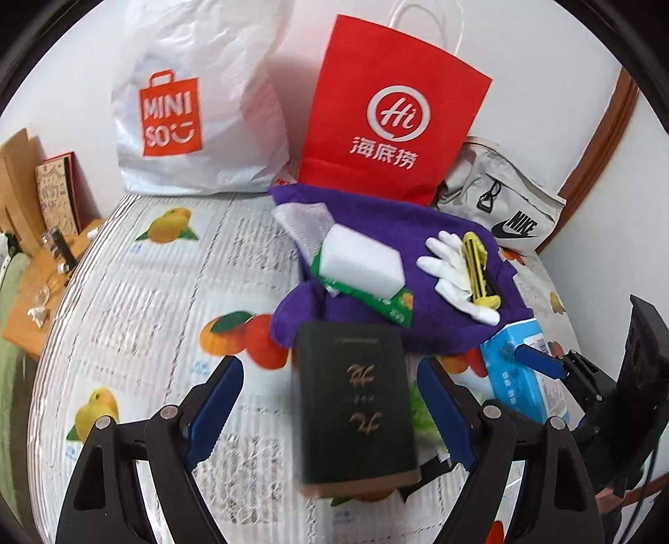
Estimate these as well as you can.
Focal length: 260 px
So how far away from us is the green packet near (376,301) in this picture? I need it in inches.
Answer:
10.2
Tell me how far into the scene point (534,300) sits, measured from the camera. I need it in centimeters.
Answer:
39.4
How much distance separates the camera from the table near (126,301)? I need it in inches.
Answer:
7.9
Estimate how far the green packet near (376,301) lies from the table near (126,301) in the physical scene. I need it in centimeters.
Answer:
26.2
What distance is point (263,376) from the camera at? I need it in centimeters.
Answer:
20.5
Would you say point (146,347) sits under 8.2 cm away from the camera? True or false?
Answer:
False.
